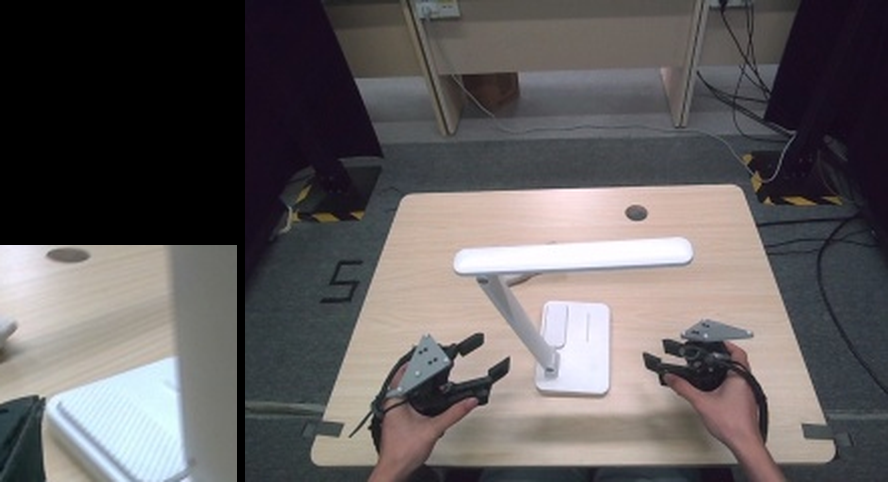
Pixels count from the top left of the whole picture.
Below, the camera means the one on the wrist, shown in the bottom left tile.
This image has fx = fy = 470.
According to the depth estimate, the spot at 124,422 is 0.261 m from the camera.
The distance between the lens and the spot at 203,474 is 0.193 m.
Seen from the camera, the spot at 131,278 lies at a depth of 0.501 m.
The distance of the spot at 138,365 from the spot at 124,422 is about 0.102 m.
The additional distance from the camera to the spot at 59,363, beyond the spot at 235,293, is 0.226 m.
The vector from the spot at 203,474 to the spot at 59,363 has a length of 0.186 m.
